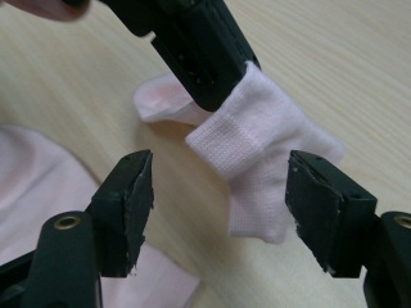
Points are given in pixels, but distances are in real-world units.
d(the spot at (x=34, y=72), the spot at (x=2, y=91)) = 25 millimetres
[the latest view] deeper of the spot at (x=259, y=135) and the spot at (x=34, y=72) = The spot at (x=34, y=72)
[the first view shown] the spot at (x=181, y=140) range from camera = 186 millimetres
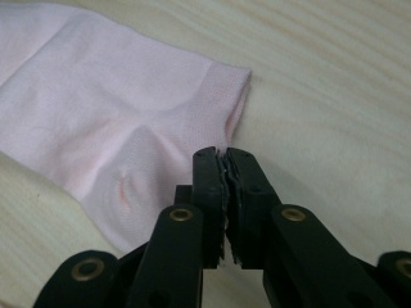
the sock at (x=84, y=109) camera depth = 110 millimetres
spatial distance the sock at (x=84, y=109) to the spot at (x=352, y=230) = 116 millimetres
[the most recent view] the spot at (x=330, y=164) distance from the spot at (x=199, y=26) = 89 millimetres
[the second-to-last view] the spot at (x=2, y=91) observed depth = 187 millimetres
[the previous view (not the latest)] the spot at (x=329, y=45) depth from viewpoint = 257 millimetres
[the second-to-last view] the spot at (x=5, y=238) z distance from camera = 142 millimetres
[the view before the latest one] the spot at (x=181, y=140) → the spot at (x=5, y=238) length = 113 millimetres
